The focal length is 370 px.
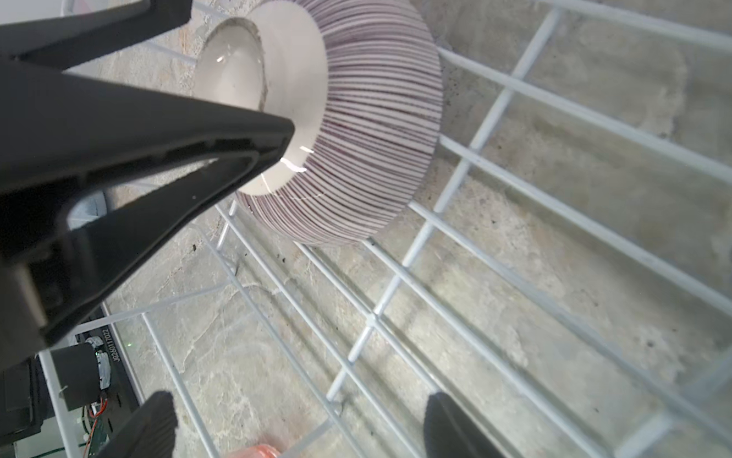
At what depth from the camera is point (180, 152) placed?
69 millimetres

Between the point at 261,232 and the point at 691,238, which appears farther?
the point at 261,232

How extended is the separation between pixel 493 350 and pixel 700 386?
0.188ft

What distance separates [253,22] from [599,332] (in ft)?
0.50

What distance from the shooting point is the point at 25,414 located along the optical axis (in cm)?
30.0

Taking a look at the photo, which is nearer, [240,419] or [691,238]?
[691,238]

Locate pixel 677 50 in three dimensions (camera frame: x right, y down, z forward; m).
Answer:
(0.094, -0.052, 0.130)

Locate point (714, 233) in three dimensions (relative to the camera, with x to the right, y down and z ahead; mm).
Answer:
(99, 0, 130)

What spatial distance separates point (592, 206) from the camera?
14.4cm

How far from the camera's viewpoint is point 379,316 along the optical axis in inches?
7.55

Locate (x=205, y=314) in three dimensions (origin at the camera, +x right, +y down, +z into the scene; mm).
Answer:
(-128, 63, 279)

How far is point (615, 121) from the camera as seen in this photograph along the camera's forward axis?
136 millimetres

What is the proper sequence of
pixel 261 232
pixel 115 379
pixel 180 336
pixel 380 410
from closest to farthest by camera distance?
pixel 380 410, pixel 261 232, pixel 180 336, pixel 115 379

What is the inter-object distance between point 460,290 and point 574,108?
7.7cm

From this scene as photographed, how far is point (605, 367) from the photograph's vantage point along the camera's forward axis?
146mm

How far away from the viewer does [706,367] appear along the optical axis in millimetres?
133

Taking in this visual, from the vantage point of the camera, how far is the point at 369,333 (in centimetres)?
19.4

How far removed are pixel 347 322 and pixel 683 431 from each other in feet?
0.41

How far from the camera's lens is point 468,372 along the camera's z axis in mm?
171

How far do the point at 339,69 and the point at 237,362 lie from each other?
21.4 centimetres

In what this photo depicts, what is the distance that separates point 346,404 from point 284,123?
160 mm

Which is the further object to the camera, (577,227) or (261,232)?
(261,232)

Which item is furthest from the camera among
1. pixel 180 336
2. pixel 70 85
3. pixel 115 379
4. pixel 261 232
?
pixel 115 379
